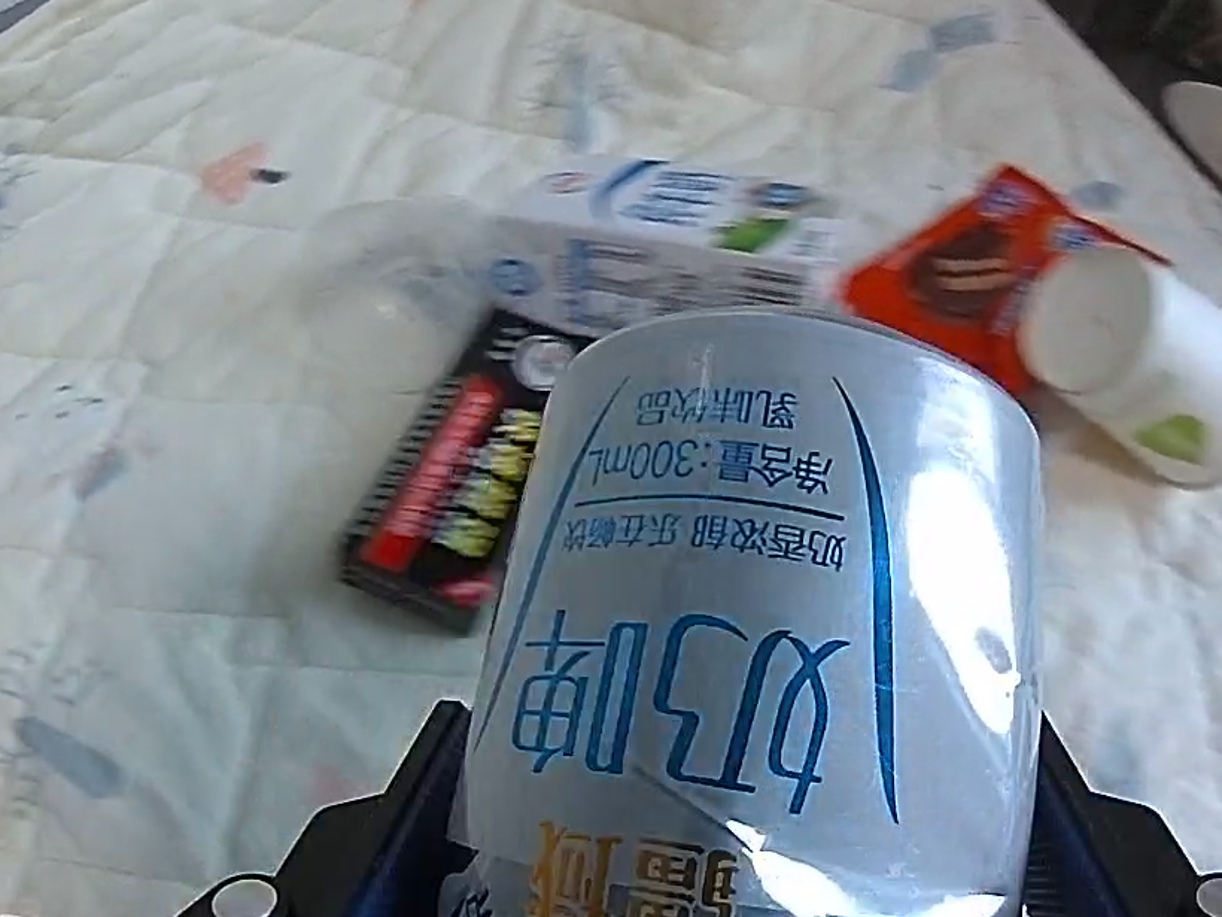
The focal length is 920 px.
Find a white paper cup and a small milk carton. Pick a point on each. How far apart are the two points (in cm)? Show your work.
White paper cup: pixel (1173, 375), depth ≈ 26.5 cm
Small milk carton: pixel (601, 246), depth ≈ 27.7 cm
Offset across the image ≈ 18.3 cm
Depth offset = 27.7 - 26.5 = 1.2 cm
Straight-line distance = √(offset across the image² + depth offset²) = √(18.3² + 1.2²) = 18.3 cm
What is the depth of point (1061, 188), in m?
0.434
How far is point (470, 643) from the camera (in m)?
0.247
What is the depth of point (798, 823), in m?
0.076
